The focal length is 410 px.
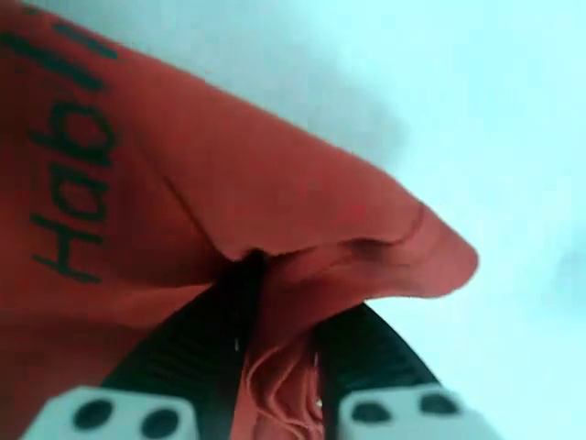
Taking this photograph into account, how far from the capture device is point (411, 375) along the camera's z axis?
8.7cm

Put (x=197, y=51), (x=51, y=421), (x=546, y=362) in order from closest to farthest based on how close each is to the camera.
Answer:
(x=51, y=421), (x=197, y=51), (x=546, y=362)

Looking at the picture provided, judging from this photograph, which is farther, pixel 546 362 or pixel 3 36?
pixel 546 362

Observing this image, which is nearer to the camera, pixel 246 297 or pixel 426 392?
pixel 426 392

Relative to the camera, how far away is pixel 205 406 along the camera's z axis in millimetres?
80

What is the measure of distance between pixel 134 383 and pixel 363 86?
8.1 centimetres

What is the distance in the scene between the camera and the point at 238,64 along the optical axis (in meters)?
0.095

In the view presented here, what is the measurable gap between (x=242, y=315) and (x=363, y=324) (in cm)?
3.2

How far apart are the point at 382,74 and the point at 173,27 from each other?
4.8 cm

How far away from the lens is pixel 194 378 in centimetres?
8.6

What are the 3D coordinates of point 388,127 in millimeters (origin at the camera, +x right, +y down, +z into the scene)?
(21, -23, 102)

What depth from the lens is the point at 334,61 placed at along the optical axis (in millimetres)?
94

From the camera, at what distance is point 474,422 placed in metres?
0.072

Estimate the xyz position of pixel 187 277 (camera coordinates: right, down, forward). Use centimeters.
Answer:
(-3.4, 1.7, 12.4)

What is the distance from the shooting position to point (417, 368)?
8.9 centimetres

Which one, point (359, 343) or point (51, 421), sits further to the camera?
point (359, 343)

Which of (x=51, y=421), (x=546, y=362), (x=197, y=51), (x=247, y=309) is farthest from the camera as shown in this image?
(x=546, y=362)

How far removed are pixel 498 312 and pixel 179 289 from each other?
102mm

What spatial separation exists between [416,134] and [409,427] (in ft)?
0.216

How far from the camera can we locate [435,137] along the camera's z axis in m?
0.103

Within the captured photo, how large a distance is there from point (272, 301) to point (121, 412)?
0.051m

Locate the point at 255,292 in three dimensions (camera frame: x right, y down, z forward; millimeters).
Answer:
(-14, 21, 120)

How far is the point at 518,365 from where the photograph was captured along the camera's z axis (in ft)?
0.488
